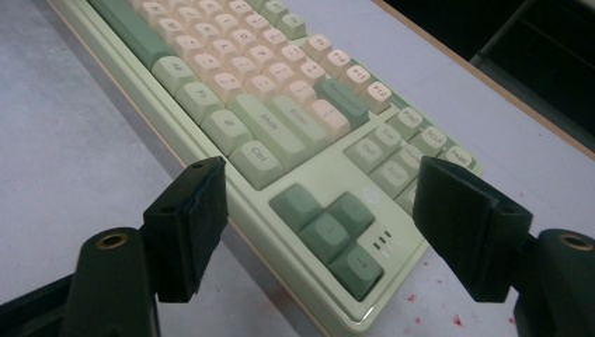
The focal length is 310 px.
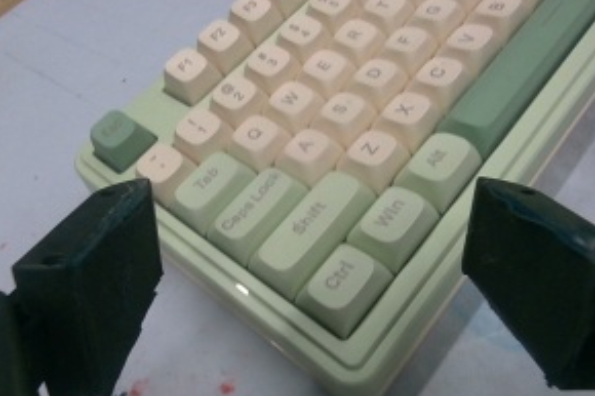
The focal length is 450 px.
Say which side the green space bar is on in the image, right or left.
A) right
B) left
A)
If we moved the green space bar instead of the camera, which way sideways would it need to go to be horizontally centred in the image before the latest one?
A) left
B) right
B)
